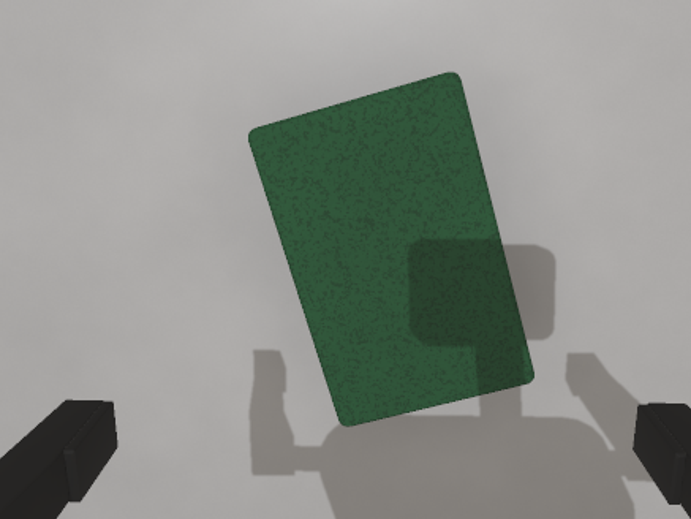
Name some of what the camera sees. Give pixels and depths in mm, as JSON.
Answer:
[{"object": "sponge", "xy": [394, 249], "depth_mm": 225}]

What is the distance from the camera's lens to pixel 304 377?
0.904 feet

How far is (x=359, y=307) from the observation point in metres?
0.23

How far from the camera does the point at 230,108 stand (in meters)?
0.25

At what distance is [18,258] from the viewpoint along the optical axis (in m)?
0.27

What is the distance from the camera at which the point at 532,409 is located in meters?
0.27

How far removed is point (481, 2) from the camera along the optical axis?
0.763ft

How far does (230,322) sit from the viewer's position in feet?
0.89

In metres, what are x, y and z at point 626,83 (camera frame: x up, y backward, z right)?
(0.064, -0.234, 0.102)

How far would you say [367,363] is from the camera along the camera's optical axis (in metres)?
0.24

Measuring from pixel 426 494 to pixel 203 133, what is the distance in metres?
0.17

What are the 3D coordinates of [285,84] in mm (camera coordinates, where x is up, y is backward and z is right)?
(65, -246, -22)
